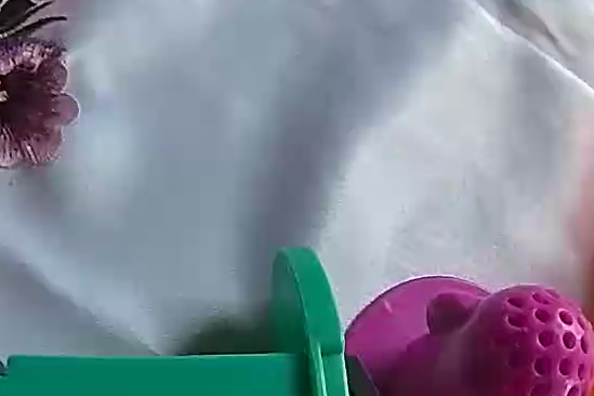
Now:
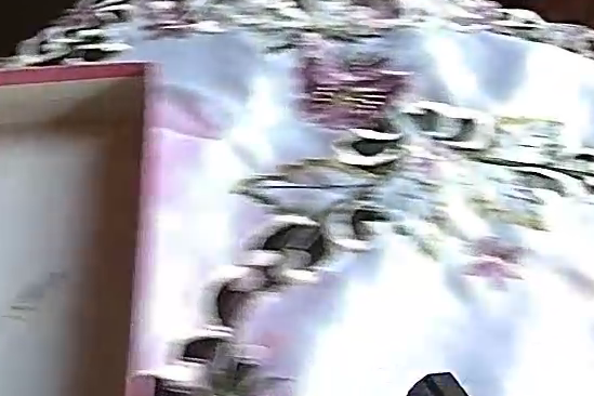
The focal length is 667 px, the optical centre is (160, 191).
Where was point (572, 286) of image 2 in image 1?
[503, 13]
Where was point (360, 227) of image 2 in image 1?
out of view
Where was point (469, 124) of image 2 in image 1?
out of view
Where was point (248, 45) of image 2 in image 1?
out of view
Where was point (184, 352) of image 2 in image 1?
out of view
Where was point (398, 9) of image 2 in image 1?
out of view
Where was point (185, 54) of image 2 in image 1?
out of view
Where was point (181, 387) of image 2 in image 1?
out of view
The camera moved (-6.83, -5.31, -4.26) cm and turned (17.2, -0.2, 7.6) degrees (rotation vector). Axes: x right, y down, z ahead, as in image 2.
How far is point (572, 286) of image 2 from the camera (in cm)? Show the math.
In image 1: (503, 13)
Lens distortion: too large to triangulate
Estimated depth ≈ 23.8 cm
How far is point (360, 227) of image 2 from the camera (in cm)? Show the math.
In image 1: out of view, so can't triangulate
Estimated depth ≈ 26.3 cm
